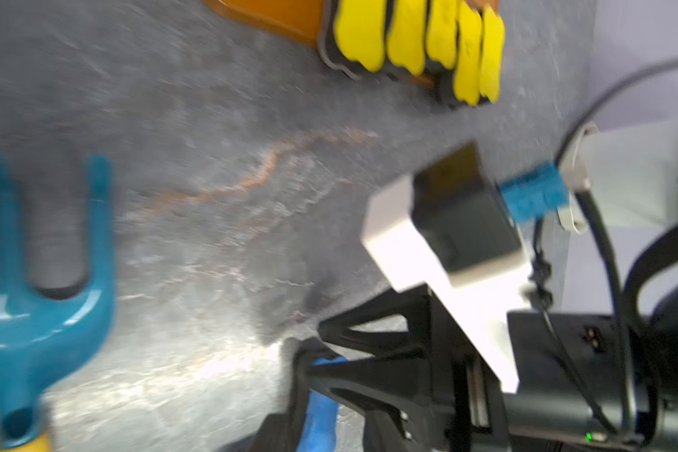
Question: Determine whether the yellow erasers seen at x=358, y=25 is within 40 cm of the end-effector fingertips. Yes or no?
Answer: yes

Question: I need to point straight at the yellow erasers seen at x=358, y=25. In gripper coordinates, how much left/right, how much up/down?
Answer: right by 2.2 cm, then up by 11.9 cm

